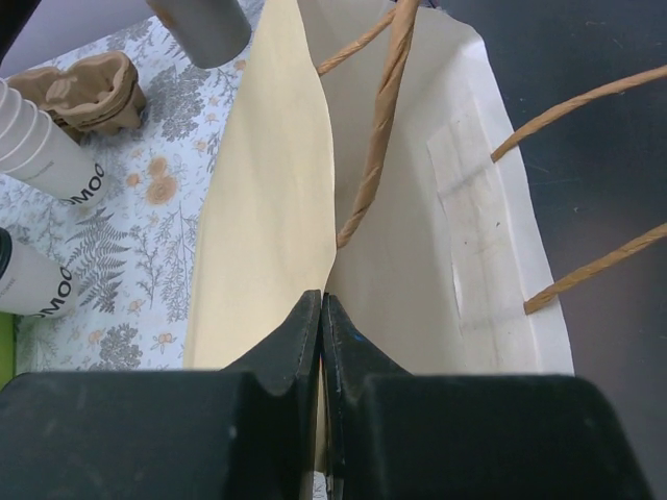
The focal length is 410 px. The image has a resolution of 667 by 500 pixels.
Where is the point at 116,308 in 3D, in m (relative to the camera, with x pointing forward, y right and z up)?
(0.475, -0.244, -0.064)

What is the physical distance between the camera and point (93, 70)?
0.57 metres

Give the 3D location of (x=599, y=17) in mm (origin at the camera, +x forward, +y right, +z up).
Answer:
(447, 304, 262)

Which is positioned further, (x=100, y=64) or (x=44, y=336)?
(x=100, y=64)

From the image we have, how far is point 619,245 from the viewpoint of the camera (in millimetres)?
353

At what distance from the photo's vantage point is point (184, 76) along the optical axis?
60.4 centimetres

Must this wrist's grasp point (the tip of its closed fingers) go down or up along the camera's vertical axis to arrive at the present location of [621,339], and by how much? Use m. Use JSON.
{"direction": "down", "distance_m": 0.051}

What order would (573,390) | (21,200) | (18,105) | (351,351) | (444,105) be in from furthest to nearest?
(21,200)
(18,105)
(444,105)
(351,351)
(573,390)

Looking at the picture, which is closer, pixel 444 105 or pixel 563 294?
pixel 444 105

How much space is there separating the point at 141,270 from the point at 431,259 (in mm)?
348

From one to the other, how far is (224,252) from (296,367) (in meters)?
0.17

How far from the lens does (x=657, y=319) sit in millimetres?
324

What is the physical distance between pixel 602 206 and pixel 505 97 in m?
0.16

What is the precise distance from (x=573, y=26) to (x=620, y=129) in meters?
0.15

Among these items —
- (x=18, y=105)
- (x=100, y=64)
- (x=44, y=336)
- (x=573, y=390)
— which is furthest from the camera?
(x=100, y=64)

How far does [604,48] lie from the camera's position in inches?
16.94

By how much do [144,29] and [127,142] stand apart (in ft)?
0.79

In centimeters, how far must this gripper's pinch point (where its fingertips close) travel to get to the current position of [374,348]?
5.8

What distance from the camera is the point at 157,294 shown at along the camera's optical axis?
1.530ft

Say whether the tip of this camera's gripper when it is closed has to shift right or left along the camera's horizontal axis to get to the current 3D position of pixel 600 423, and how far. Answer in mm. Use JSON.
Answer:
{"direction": "right", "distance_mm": 22}

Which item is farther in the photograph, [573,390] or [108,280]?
[108,280]

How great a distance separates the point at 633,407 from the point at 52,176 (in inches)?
24.44

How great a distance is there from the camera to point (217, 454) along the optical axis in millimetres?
30

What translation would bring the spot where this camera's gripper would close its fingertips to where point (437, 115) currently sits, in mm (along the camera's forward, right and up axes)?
(147, 83, 119)

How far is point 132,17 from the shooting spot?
28.31 inches

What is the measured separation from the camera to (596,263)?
0.35m

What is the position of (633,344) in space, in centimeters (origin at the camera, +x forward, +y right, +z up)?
(32.2, 24.6, -7.2)
